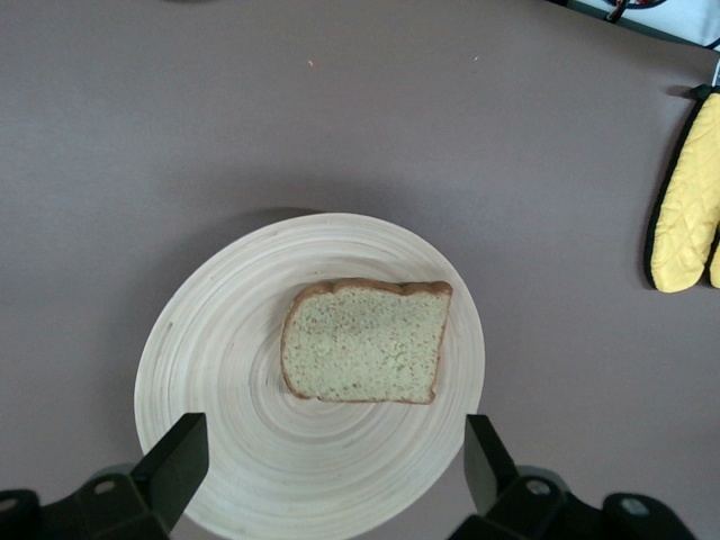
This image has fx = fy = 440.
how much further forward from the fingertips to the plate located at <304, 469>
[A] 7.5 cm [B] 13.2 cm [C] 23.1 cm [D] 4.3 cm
[C] 23.1 cm
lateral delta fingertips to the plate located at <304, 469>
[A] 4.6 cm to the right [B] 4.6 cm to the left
[B] 4.6 cm to the left
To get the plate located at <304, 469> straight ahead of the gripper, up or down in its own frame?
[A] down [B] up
[A] down
